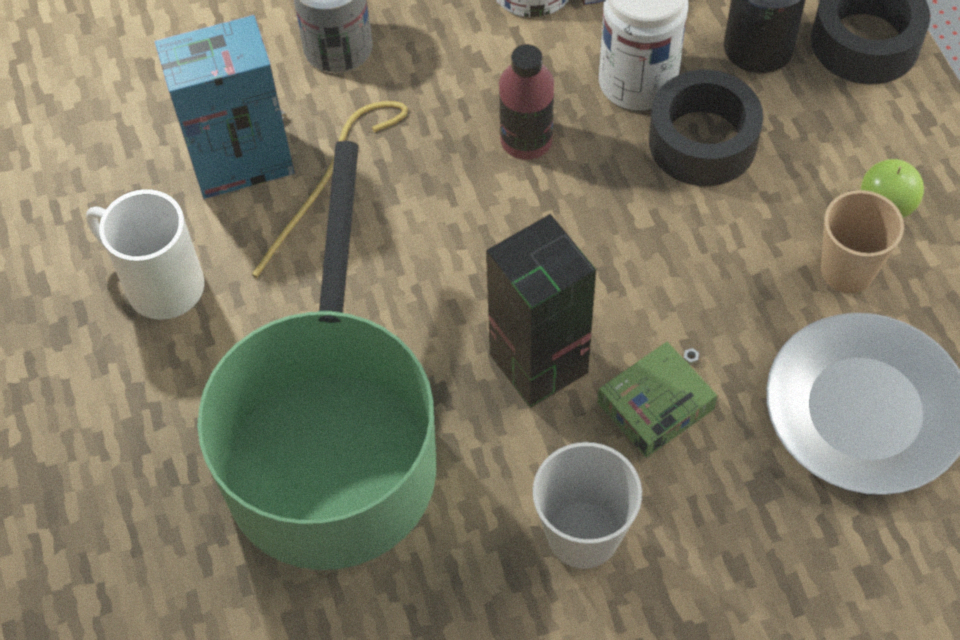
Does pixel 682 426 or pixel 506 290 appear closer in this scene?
pixel 506 290

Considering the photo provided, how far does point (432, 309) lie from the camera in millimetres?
1490

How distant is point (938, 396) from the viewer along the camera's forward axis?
4.656ft

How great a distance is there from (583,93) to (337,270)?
0.389m

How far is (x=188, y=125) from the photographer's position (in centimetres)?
145.5

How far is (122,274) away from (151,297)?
3.8cm

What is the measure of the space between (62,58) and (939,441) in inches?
38.62

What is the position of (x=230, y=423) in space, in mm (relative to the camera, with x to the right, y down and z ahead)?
(-226, 94, 1400)

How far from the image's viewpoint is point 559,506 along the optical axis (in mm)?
1371

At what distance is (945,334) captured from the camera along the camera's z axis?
4.800 feet

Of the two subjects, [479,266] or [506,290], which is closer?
[506,290]

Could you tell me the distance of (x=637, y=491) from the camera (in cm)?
129.0

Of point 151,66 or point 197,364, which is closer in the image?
point 197,364

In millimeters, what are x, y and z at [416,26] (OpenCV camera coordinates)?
(-68, -316, 1664)

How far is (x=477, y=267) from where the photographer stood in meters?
1.512

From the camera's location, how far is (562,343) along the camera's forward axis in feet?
4.474

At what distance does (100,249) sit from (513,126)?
16.83 inches
